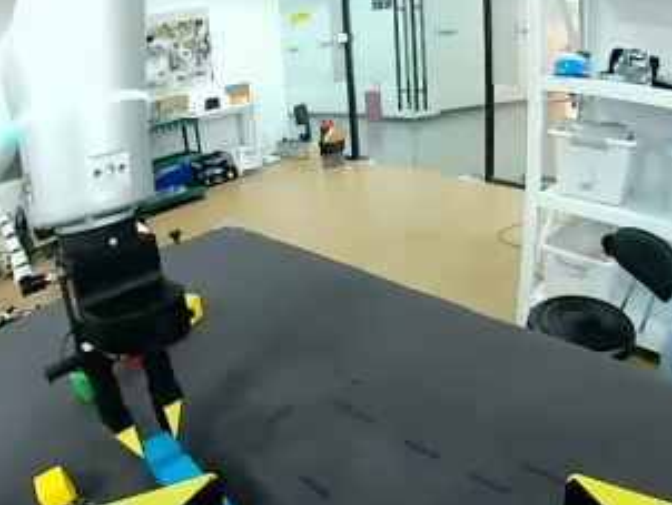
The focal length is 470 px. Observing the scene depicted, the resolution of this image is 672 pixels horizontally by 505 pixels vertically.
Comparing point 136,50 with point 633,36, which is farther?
point 633,36

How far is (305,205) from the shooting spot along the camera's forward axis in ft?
11.501

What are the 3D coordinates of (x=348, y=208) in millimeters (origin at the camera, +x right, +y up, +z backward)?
(83, 317, -3343)

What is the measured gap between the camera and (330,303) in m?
0.595

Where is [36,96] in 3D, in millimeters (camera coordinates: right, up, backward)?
(-192, 104, -244)

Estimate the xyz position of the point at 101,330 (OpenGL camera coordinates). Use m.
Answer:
(-0.153, -0.045, -0.274)

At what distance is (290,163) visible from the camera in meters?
4.867

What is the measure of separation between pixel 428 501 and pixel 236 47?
16.082 ft

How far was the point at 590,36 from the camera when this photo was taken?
5.130 ft

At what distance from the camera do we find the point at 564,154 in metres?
1.398

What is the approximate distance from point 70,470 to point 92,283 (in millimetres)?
221

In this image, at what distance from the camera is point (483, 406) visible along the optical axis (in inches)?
15.36

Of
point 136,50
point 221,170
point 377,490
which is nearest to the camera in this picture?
point 136,50

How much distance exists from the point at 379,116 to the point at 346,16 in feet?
3.477

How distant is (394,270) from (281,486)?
2.088m

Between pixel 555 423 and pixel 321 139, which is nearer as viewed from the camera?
pixel 555 423

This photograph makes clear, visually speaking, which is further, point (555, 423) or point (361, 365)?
point (361, 365)

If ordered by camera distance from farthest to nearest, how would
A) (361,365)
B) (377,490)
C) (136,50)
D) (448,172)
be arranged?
1. (448,172)
2. (361,365)
3. (377,490)
4. (136,50)

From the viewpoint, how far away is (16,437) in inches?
16.16

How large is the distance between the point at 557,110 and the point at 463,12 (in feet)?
3.504

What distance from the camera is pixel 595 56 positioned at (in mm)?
1554

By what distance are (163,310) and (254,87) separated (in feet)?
15.887

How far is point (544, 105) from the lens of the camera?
1411 millimetres
